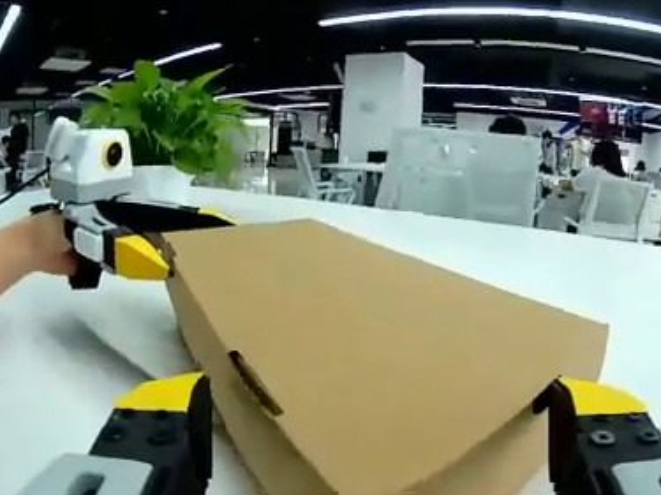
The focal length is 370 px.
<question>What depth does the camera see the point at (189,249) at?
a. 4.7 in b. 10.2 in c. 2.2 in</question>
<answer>b.</answer>
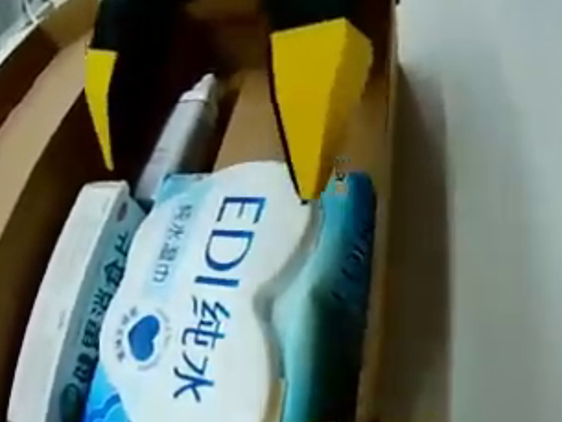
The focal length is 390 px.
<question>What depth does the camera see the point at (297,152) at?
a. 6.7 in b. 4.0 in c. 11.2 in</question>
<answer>b.</answer>
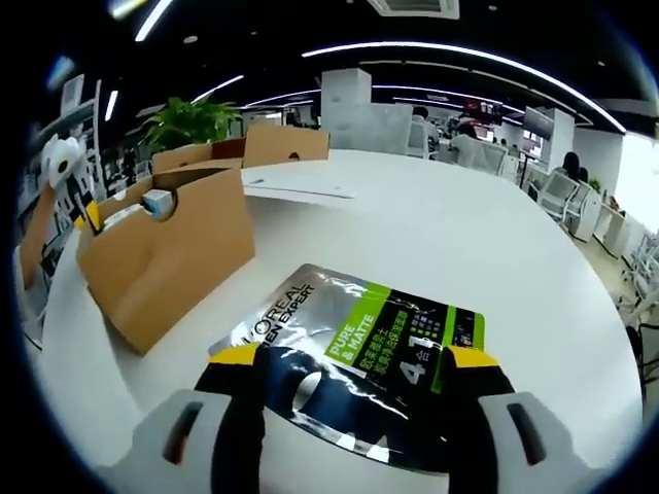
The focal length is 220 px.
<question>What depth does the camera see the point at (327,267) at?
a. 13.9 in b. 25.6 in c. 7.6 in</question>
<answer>c.</answer>
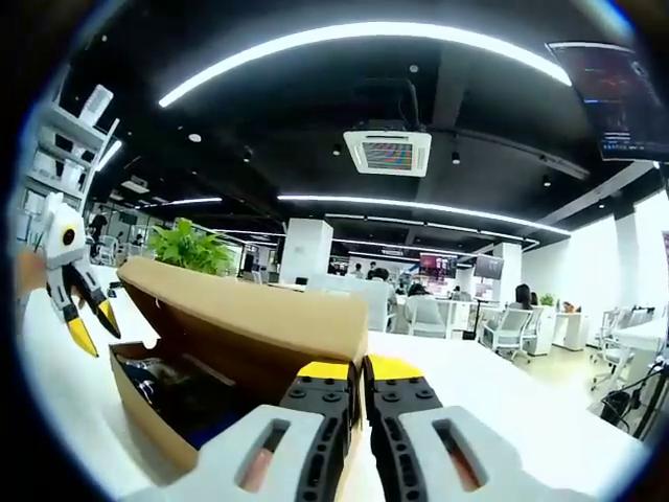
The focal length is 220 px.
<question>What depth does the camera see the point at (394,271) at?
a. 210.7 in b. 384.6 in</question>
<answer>a.</answer>
